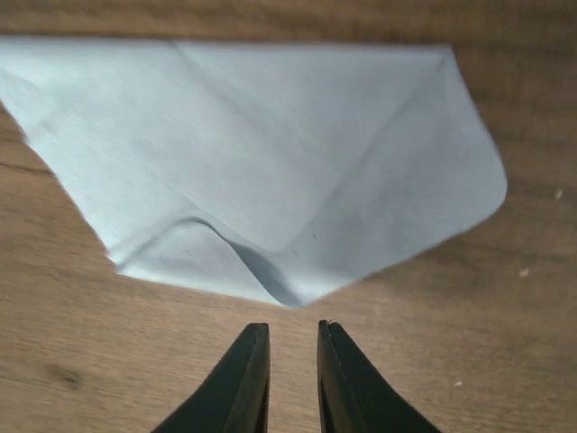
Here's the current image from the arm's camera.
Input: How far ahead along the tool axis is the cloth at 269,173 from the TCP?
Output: 0.04 m
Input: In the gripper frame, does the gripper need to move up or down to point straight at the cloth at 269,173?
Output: up
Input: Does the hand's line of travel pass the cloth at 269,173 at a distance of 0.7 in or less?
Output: nope
